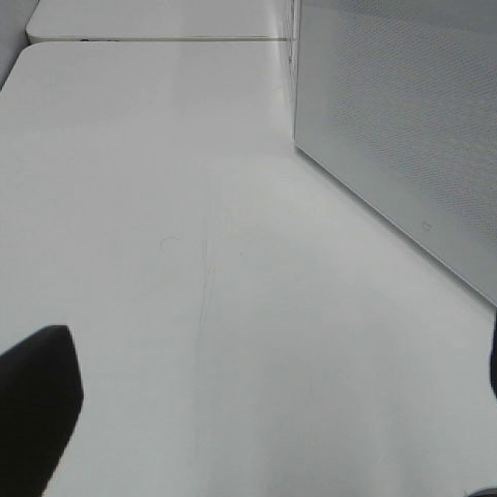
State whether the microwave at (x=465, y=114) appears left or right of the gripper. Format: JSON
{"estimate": "right"}
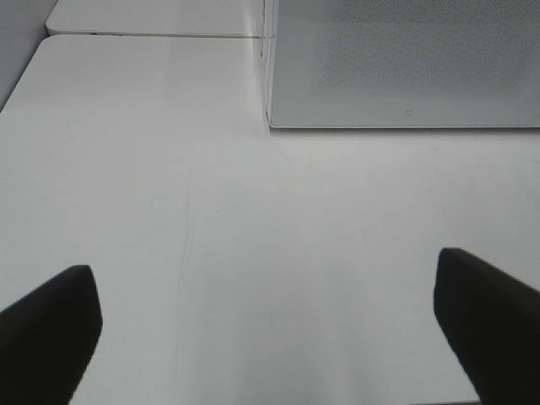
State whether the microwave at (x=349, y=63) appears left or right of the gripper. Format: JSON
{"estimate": "right"}
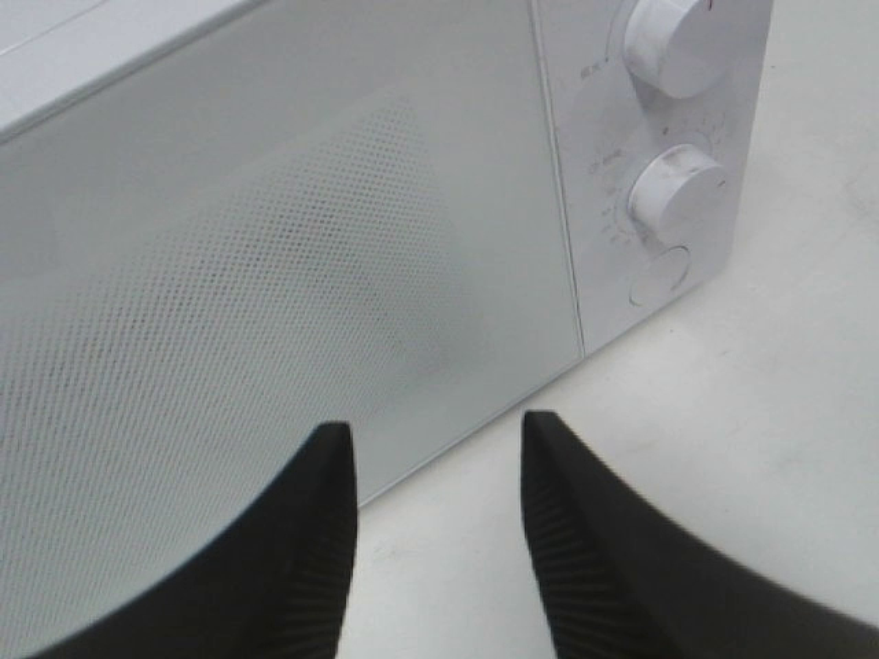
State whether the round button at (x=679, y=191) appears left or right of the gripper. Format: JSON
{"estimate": "right"}
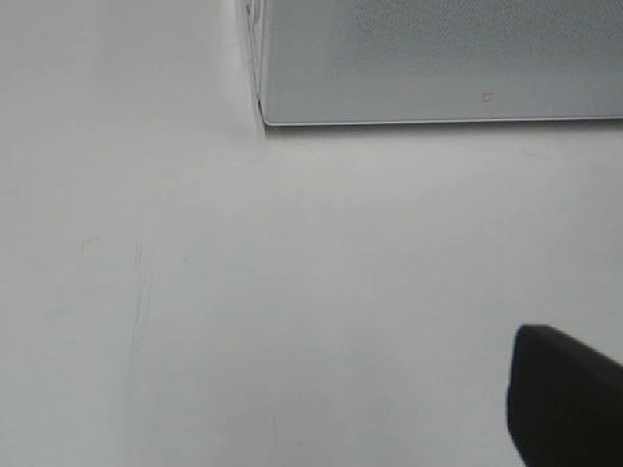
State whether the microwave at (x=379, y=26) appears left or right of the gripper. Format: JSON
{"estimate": "right"}
